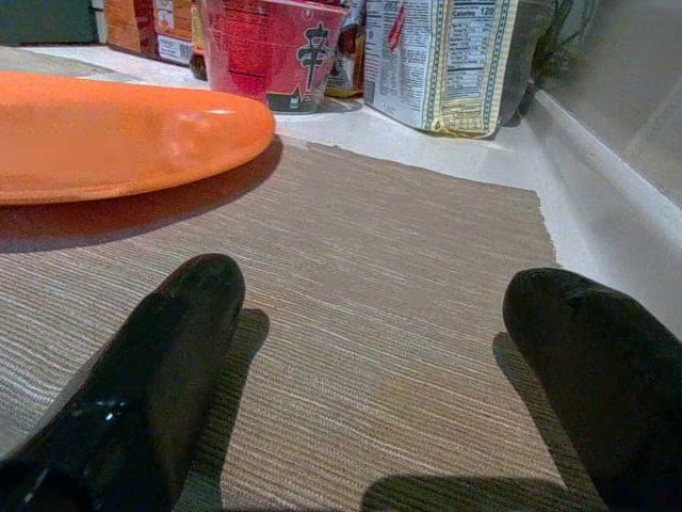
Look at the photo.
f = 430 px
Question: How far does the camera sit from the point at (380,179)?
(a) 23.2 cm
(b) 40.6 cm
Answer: a

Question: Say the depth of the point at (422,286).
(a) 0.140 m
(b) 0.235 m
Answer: a

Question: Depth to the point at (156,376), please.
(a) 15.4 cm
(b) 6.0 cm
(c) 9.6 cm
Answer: b

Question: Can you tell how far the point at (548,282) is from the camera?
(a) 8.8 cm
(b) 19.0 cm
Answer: a

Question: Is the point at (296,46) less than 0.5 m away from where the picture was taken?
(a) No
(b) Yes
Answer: b

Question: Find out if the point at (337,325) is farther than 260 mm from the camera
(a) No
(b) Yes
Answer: a

